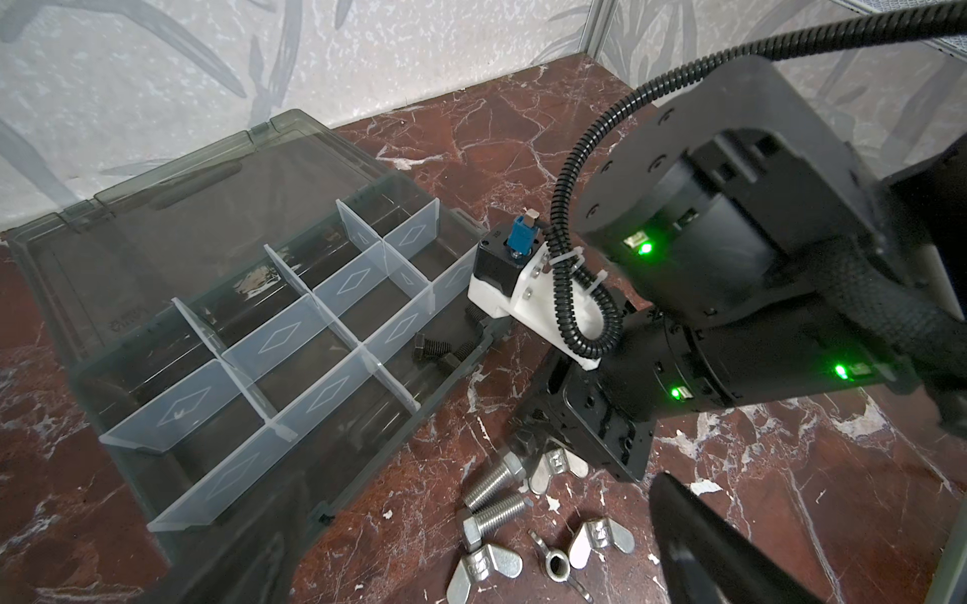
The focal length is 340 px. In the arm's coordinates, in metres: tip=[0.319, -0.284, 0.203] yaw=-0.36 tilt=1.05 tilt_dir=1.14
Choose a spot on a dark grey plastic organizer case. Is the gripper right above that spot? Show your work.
Dark grey plastic organizer case: at (239, 384)
Going straight down, the gripper lands at: (450, 523)
Offset right in the picture ≈ -0.145 m
Offset up in the picture ≈ 0.074 m
Picture right, in the arm's axes = (cos(yaw), sin(yaw)) = (cos(-0.36), sin(-0.36)) = (0.936, -0.352)
Picture up, in the arm's axes = (-sin(yaw), cos(yaw)) = (0.352, 0.936)
Move = offset right * picture right + offset up * picture up = -0.145 * (0.936, -0.352) + 0.074 * (0.352, 0.936) = (-0.110, 0.120) m
Goal = tip + move = (0.319, -0.284) + (-0.110, 0.120) = (0.209, -0.164) m
Length of the move = sqrt((-0.110)^2 + 0.120^2) = 0.163 m
Lined up (within 0.02 m)? 0.163 >= 0.02, so no
